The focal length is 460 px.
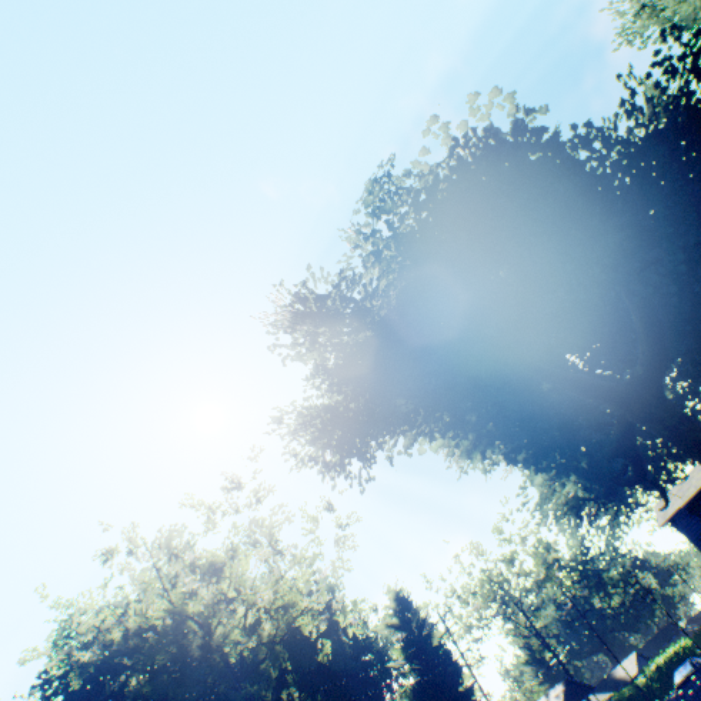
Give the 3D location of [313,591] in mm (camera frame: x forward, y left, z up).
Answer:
(57341, 4189, -29039)

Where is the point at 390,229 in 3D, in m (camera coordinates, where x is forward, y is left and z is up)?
(23.14, -2.15, 6.32)

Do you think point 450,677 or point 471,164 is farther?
point 450,677

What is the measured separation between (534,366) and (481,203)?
7982mm

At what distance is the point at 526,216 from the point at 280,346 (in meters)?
17.1

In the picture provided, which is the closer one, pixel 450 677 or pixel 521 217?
pixel 521 217

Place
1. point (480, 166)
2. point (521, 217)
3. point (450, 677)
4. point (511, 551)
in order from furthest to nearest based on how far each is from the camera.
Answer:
1. point (511, 551)
2. point (450, 677)
3. point (480, 166)
4. point (521, 217)

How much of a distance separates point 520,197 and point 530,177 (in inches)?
79.2

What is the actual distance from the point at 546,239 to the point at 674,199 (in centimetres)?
450

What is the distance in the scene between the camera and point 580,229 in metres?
16.0

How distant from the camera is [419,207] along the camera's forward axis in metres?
22.8

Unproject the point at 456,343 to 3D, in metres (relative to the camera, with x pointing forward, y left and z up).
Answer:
(22.30, -5.32, 0.42)

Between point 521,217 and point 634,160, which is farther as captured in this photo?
point 634,160

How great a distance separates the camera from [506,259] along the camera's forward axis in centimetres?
2208

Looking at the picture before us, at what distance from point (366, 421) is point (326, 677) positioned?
4355 centimetres

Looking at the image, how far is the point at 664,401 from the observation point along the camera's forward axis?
21363 millimetres

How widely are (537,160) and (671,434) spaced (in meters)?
14.5

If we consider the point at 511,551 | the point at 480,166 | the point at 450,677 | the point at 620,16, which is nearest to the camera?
the point at 480,166

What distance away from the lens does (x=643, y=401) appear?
21660 millimetres

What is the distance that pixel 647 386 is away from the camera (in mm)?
21217

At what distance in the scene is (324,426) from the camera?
19.8m

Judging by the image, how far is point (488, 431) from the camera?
2714 cm

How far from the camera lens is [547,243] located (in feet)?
58.6
